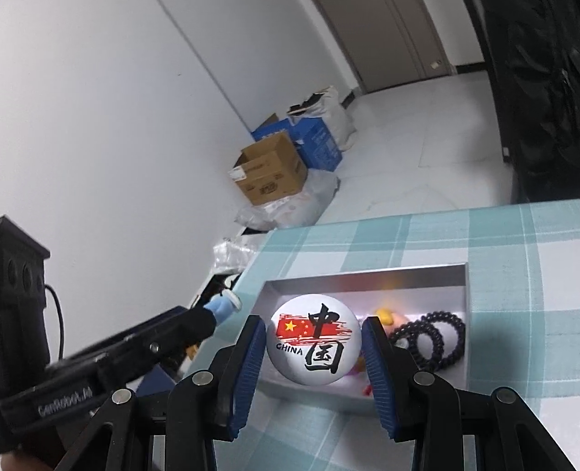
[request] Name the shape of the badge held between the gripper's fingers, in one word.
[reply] Round
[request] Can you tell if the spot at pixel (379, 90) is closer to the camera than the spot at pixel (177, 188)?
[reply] no
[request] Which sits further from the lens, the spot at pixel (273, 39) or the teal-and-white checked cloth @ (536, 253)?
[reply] the spot at pixel (273, 39)
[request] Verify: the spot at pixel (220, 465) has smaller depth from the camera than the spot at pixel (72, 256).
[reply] yes
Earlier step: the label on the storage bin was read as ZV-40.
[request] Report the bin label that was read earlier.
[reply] ZV-40
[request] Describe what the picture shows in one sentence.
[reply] A black robotic gripper holds a round white badge with a red flag and the word CHINA in front of an open bin of small items on a checked tablecloth, with boxes and plastic bags on the floor behind.
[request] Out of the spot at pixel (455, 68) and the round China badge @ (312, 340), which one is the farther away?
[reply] the spot at pixel (455, 68)
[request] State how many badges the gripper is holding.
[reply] One badge
